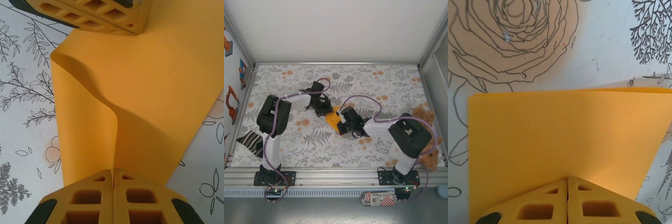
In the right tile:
Where along the depth axis is pixel (649, 112), counting from the camera?
1: 10.1 cm
2: 19.7 cm
3: 38.6 cm
1: 10.1 cm
Ranking the flower-printed cloth at (527, 29) and the orange-yellow paper at (571, 137) by distance from the camera, which comes out farther?
1: the flower-printed cloth
2: the orange-yellow paper
2: the orange-yellow paper
In this picture, how far from the camera is pixel (474, 185)?
1: 6.6 cm
2: 11.3 cm
1: 6.6 cm
How long would a straight line from the flower-printed cloth at (527, 29) to the orange-yellow paper at (571, 137) be?
1: 4.2 cm
2: 10.8 cm
3: 6.7 cm
4: 17.4 cm
1: 4.2 cm
